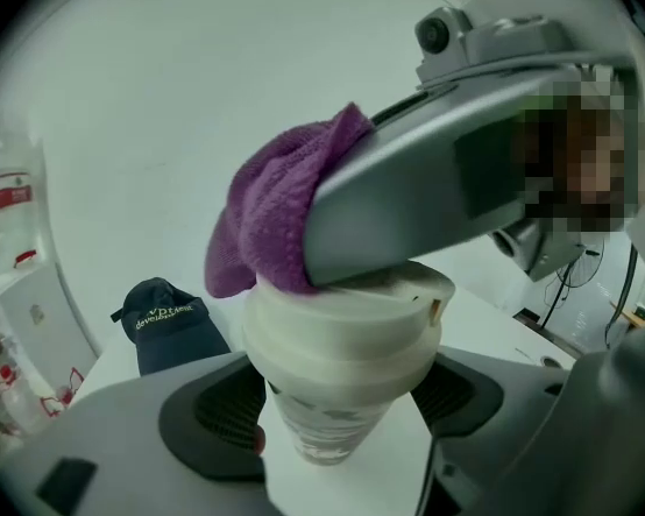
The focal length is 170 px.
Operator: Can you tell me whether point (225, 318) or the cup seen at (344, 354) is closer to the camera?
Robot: the cup seen at (344, 354)
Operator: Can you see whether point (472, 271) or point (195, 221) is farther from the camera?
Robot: point (472, 271)
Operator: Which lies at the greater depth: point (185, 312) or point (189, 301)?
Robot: point (189, 301)
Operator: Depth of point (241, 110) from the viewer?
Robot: 13.5 inches
